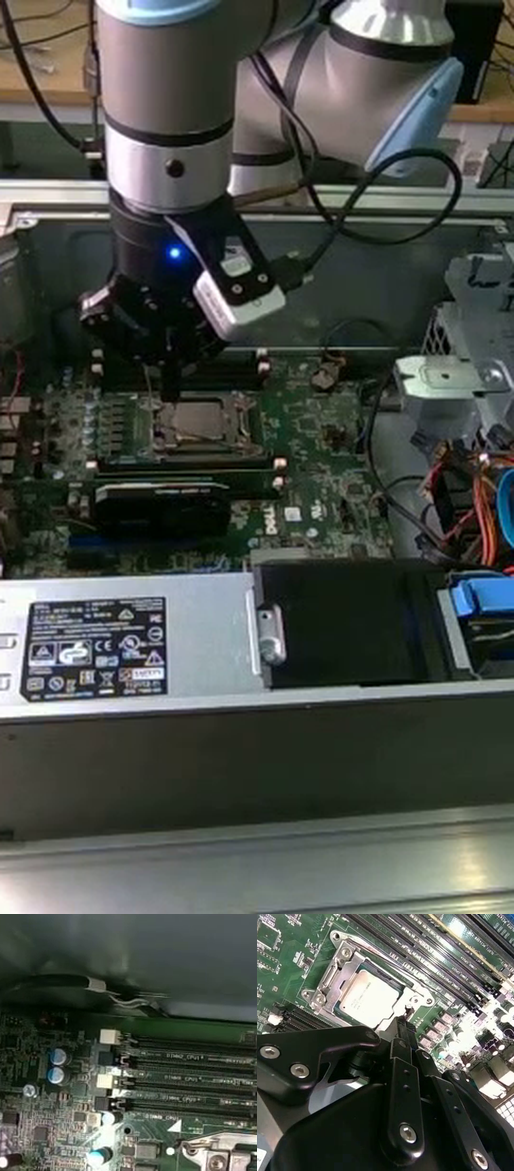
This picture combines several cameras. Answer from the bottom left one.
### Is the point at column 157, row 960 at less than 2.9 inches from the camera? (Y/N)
N.

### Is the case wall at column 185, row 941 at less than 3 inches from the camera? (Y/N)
N.

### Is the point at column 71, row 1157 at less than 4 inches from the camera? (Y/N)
N.

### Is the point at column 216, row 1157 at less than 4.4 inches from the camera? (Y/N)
N.

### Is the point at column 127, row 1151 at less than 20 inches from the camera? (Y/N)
Y.

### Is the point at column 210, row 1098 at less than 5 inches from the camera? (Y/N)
N.

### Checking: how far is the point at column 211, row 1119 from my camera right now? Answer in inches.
Approx. 7.8 inches.

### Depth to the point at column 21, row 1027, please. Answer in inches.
Approx. 8.7 inches.

